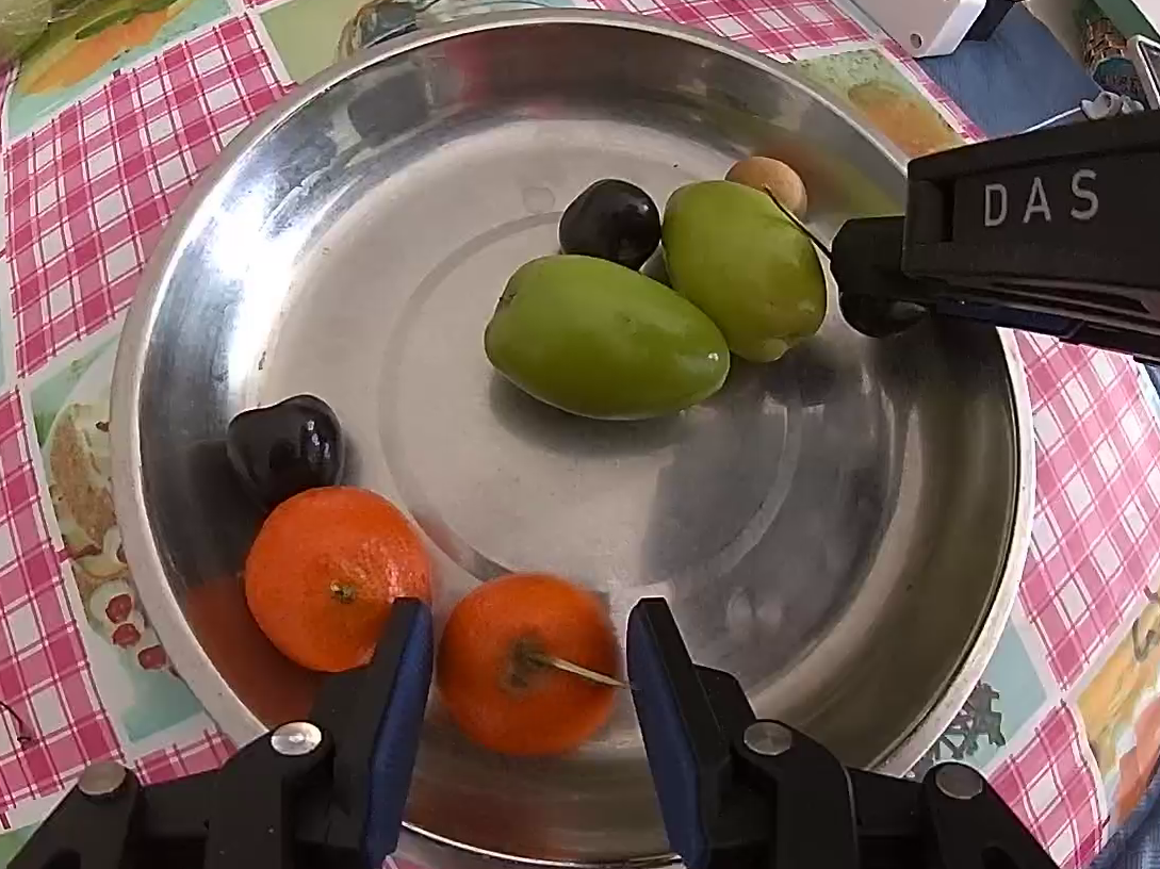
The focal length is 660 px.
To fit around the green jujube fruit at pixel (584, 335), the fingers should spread 3.6 cm.
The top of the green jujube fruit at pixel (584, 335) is 3.3 cm above the table.
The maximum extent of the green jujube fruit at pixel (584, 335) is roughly 5.3 cm.
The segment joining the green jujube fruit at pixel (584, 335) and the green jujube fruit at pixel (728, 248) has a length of 4.5 cm.
